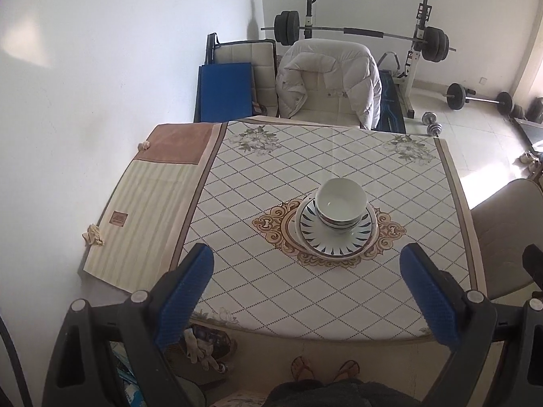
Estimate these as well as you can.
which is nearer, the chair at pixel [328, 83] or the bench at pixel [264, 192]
bench
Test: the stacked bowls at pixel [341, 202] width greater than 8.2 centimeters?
Yes
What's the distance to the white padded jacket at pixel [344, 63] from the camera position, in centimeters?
113.4
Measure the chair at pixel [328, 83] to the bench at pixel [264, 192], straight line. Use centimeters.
79.7
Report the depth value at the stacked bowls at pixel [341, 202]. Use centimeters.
51.8
